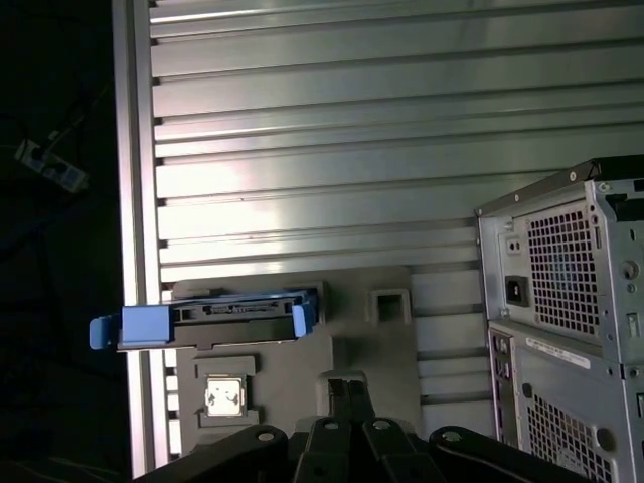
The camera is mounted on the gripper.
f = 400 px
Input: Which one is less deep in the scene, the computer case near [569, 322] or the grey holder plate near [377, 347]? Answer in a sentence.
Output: Looking at the computer case near [569, 322] and the grey holder plate near [377, 347], what sits nearer the lens is the computer case.
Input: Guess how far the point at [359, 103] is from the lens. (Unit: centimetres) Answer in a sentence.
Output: The camera is separated from the point at [359, 103] by 37.7 cm.
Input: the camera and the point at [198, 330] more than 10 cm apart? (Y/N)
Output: Y.
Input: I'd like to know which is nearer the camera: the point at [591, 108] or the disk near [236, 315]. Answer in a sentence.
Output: In the depth comparison of the point at [591, 108] and the disk near [236, 315], the closer one is the disk near [236, 315].
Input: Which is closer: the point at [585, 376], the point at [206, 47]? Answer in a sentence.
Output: Of the two, the point at [585, 376] and the point at [206, 47], the one nearest the camera is the point at [585, 376].
